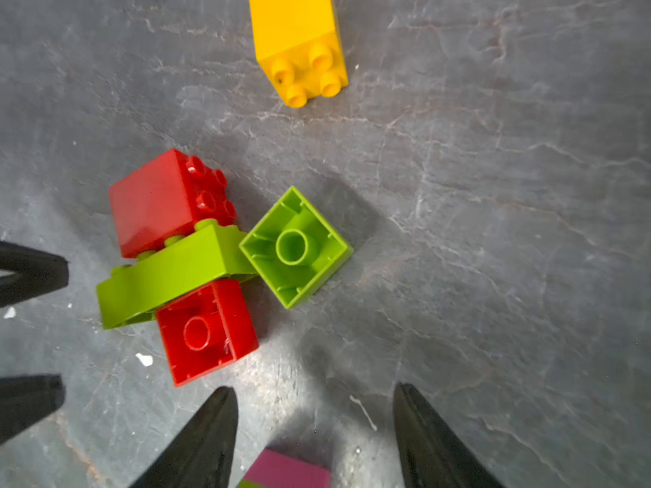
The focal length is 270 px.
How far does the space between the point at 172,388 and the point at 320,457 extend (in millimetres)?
81

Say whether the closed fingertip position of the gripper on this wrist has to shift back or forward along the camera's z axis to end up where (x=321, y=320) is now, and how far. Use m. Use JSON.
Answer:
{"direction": "forward", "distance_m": 0.026}

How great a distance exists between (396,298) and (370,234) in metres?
0.03

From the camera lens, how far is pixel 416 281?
11.4cm

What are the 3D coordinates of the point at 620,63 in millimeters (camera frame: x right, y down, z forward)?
(107, -61, 103)

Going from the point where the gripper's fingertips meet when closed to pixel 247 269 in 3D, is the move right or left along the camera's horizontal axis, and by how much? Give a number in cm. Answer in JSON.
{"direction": "left", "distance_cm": 2.9}

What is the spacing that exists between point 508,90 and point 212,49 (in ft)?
0.49

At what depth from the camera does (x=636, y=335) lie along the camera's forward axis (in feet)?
0.31

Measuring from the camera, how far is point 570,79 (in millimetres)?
107

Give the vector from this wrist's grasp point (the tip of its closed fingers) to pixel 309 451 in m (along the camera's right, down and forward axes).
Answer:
(-0.004, 0.033, 0.023)

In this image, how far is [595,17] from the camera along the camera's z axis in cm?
10.6

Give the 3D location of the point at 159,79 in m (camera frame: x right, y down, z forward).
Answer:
(-0.099, -0.091, 0.157)

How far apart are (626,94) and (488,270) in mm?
75

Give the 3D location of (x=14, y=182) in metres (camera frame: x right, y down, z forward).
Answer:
(-0.220, -0.040, 0.183)

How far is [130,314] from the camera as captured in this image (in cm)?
10.9

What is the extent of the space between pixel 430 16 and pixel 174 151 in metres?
0.12

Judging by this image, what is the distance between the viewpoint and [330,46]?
0.341 ft

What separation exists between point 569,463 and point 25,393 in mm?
175

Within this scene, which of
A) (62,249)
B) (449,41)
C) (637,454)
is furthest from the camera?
(62,249)

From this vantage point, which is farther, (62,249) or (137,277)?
(62,249)

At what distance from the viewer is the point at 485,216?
0.11 metres

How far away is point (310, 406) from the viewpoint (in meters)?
0.12

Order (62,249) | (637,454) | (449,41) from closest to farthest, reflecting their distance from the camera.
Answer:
(637,454), (449,41), (62,249)

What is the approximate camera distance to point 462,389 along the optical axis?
106mm

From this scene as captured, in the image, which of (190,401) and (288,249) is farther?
(190,401)

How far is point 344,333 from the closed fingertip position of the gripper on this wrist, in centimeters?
3.0

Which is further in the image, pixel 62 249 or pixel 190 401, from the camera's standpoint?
pixel 62 249
